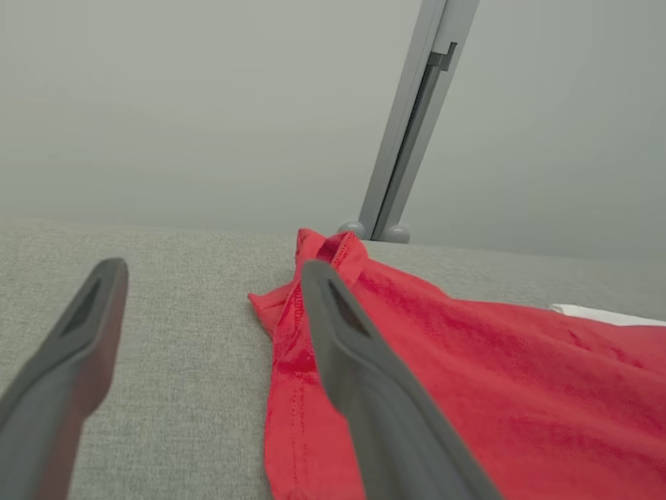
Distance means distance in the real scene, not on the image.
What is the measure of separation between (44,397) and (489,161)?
0.709 meters

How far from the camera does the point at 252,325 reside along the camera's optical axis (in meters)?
0.261

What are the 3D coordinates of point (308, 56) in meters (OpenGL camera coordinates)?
(-0.030, 0.238, -0.570)

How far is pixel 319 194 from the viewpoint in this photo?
2.211ft

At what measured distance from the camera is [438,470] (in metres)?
0.066

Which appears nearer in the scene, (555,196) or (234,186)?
(234,186)

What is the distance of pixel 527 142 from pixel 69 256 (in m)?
0.627

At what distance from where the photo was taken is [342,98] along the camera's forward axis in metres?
0.607

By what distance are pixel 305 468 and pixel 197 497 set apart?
44mm

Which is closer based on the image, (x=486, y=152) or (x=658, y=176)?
(x=486, y=152)

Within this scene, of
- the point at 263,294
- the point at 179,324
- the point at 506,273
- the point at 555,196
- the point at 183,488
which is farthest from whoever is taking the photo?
the point at 555,196

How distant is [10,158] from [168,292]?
1.478 ft

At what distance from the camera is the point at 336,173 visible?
0.662 meters

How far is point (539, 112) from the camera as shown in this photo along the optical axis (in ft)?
2.233

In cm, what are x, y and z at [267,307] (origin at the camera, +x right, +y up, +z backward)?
(-3.8, -3.4, -26.2)

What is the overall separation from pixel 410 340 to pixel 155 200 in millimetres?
477

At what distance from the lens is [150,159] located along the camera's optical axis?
587 mm

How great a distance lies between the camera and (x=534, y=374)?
254mm

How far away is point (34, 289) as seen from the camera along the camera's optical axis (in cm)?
24.2

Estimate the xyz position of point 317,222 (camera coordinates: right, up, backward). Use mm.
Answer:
(-24, 40, -696)

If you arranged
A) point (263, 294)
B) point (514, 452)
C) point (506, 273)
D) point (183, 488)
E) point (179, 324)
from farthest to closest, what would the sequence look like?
point (506, 273) > point (263, 294) > point (179, 324) > point (514, 452) > point (183, 488)

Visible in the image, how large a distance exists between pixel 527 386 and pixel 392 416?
0.657 feet

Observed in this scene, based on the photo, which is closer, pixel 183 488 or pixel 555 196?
pixel 183 488
